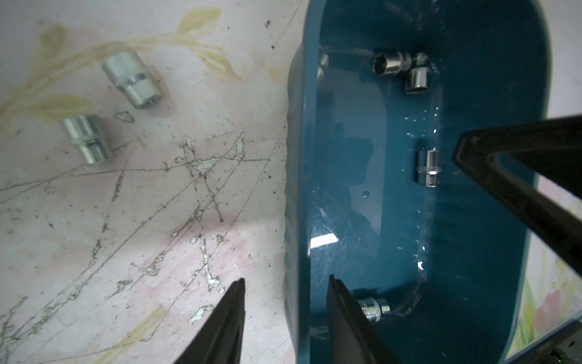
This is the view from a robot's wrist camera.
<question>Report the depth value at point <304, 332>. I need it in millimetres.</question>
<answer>Point <304, 332> sits about 84 millimetres away.</answer>
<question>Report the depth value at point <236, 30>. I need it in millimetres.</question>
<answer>Point <236, 30> sits about 132 millimetres away.</answer>
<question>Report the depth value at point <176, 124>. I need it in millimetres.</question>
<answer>Point <176, 124> sits about 127 millimetres away.</answer>
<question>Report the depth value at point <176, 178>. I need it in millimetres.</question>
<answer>Point <176, 178> sits about 131 millimetres away.</answer>
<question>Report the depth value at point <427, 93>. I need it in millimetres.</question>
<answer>Point <427, 93> sits about 175 millimetres away.</answer>
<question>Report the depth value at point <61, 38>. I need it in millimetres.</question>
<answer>Point <61, 38> sits about 107 millimetres away.</answer>
